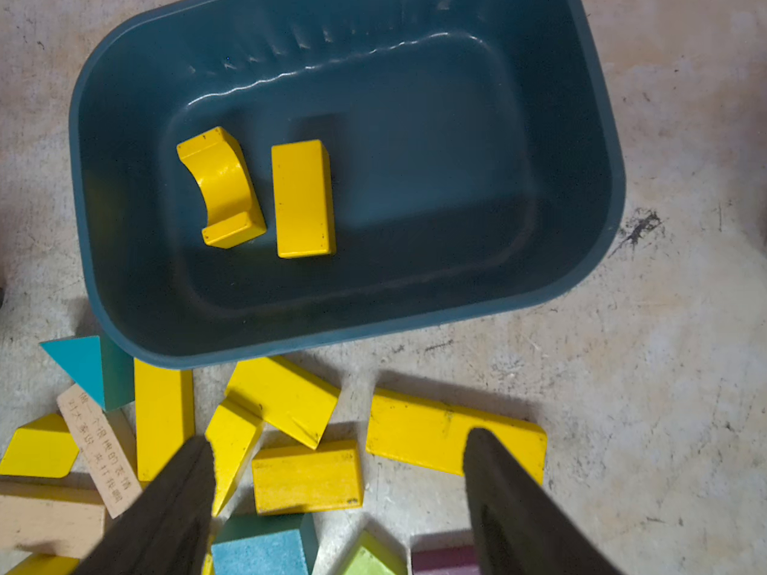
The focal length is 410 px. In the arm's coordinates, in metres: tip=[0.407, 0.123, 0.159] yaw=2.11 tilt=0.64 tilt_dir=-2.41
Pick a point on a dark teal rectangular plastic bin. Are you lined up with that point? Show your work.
Dark teal rectangular plastic bin: at (441, 162)
Where the gripper would land if it went straight down: (369, 374)
Error right in the image ~ 0.043 m
Error up in the image ~ 0.115 m
Image right, in the arm's axes = (cos(yaw), sin(yaw)) = (cos(2.11), sin(2.11)) = (-0.513, 0.858)
Image up, in the arm's axes = (-sin(yaw), cos(yaw)) = (-0.858, -0.513)
Move = error right * image right + error up * image up = 0.043 * (-0.513, 0.858) + 0.115 * (-0.858, -0.513) = (-0.121, -0.022) m
Goal = tip + move = (0.407, 0.123) + (-0.121, -0.022) = (0.286, 0.101) m
Length of the move = sqrt((-0.121)**2 + (-0.022)**2) = 0.123 m
Lined up (within 0.02 m)? 0.123 >= 0.02, so no
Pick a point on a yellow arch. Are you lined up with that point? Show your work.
Yellow arch: at (220, 186)
Where the gripper would land if it went straight down: (369, 374)
Error right in the image ~ -0.084 m
Error up in the image ~ 0.101 m
Image right, in the arm's axes = (cos(yaw), sin(yaw)) = (cos(2.11), sin(2.11)) = (-0.513, 0.858)
Image up, in the arm's axes = (-sin(yaw), cos(yaw)) = (-0.858, -0.513)
Move = error right * image right + error up * image up = -0.084 * (-0.513, 0.858) + 0.101 * (-0.858, -0.513) = (-0.044, -0.124) m
Goal = tip + move = (0.407, 0.123) + (-0.044, -0.124) = (0.363, -0.001) m
Length of the move = sqrt((-0.044)**2 + (-0.124)**2) = 0.132 m
Lined up (within 0.02 m)? 0.132 >= 0.02, so no
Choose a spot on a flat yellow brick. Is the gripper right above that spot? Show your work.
Flat yellow brick: at (302, 200)
Where the gripper would land if it went straight down: (369, 374)
Error right in the image ~ -0.033 m
Error up in the image ~ 0.089 m
Image right, in the arm's axes = (cos(yaw), sin(yaw)) = (cos(2.11), sin(2.11)) = (-0.513, 0.858)
Image up, in the arm's axes = (-sin(yaw), cos(yaw)) = (-0.858, -0.513)
Move = error right * image right + error up * image up = -0.033 * (-0.513, 0.858) + 0.089 * (-0.858, -0.513) = (-0.059, -0.074) m
Goal = tip + move = (0.407, 0.123) + (-0.059, -0.074) = (0.348, 0.049) m
Length of the move = sqrt((-0.059)**2 + (-0.074)**2) = 0.095 m
Lined up (within 0.02 m)? 0.095 >= 0.02, so no
